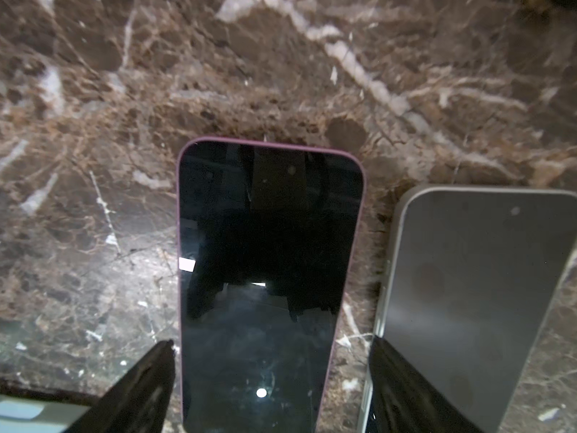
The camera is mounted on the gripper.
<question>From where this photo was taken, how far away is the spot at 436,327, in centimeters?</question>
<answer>11.5 centimeters</answer>
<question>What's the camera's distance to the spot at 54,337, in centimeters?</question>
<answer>11.3 centimeters</answer>
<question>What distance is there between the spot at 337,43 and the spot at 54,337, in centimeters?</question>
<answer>17.9 centimeters</answer>
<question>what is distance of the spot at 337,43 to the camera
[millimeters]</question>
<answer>88 millimeters</answer>
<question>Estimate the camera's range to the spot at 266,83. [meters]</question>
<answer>0.090 meters</answer>
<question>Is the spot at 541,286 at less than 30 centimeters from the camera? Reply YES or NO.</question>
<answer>YES</answer>
